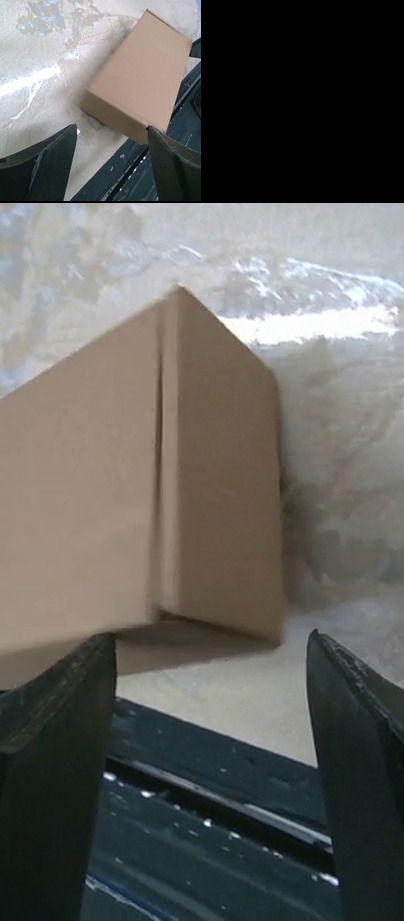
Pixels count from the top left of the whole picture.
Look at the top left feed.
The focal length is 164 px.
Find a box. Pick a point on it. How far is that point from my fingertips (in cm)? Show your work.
Where the fingertips would meet: at (111, 128), depth ≈ 14.8 cm
Box: at (141, 83), depth ≈ 18.6 cm
Ahead = object depth − fingertip depth = 18.6 − 14.8 = 3.8 cm
Right of the fingertips ≈ 3.2 cm
Down from the fingertips ≈ -4.5 cm
Total distance = √(ahead² + right² + down²) = √(3.8² + 3.2² + (-4.5)²) = 6.7 cm
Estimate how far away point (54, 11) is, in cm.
20.2
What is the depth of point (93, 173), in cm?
19.7
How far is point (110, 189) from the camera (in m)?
0.210
